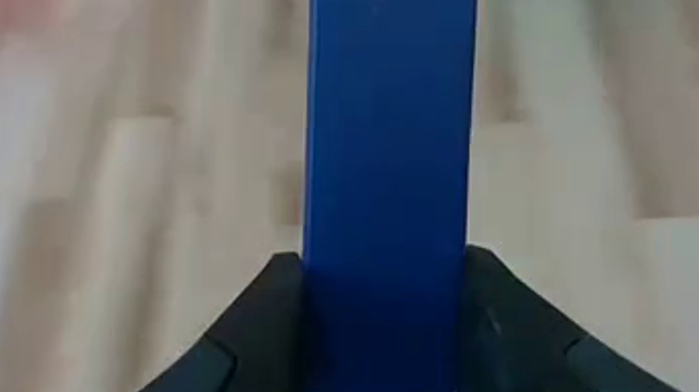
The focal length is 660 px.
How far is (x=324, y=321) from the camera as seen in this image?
0.316ft

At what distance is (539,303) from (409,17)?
43mm

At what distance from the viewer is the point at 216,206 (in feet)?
1.09

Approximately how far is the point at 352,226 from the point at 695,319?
0.24 meters

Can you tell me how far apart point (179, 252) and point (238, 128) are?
0.248 ft

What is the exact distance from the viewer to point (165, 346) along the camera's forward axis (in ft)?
0.99

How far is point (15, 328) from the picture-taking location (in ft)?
1.03

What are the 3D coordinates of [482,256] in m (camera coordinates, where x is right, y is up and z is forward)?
(0.021, -0.009, 0.105)

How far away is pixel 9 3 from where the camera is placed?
16.83 inches

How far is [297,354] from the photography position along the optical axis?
0.275 ft

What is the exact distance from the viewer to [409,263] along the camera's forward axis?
9.6cm

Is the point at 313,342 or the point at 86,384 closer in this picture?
the point at 313,342

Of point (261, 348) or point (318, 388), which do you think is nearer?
point (261, 348)

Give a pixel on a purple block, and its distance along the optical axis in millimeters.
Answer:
(391, 169), 95 millimeters

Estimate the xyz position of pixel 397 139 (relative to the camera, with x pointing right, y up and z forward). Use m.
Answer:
(0.007, 0.008, 0.095)

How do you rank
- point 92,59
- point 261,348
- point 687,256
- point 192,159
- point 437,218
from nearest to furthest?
1. point 261,348
2. point 437,218
3. point 687,256
4. point 192,159
5. point 92,59

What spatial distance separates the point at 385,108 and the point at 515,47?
286 mm

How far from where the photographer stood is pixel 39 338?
0.31 metres
